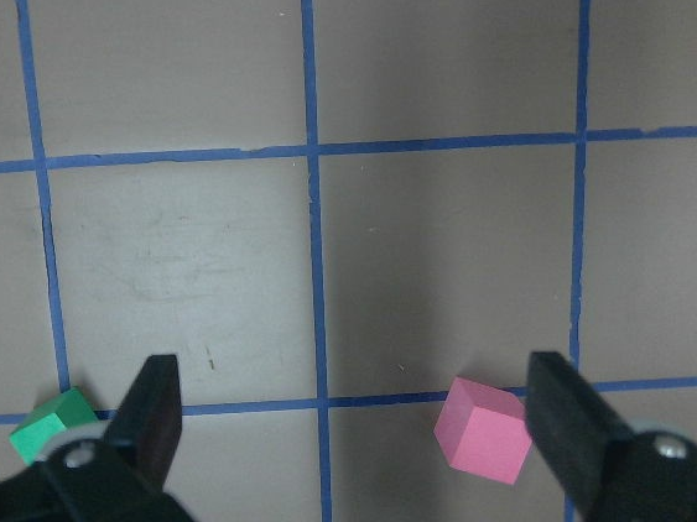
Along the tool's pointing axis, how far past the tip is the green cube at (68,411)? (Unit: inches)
Measured along the approach axis, the fingertips are short of the green cube at (68,411) by 12.2 inches.
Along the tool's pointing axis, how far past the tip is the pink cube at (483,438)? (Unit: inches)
Measured along the approach axis, the fingertips are short of the pink cube at (483,438) by 11.7 inches.
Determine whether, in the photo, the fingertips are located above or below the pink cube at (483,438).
The fingertips appear above the pink cube at (483,438) in the photo.
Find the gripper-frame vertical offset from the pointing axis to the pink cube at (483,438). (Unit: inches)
The TCP, moving up or down in the gripper's own frame to center on the pink cube at (483,438), needs to go 8.2 inches down.
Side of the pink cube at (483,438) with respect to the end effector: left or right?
To line up with the pink cube at (483,438), the gripper must shift right.
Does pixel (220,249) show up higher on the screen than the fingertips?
Yes.
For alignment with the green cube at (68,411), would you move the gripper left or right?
The lateral correction needed for the green cube at (68,411) is to the left.
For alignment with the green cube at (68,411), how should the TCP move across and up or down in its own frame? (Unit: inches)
The sideways and vertical offset from the gripper's axis to the green cube at (68,411) is 9.1 inches left and 7.7 inches down.
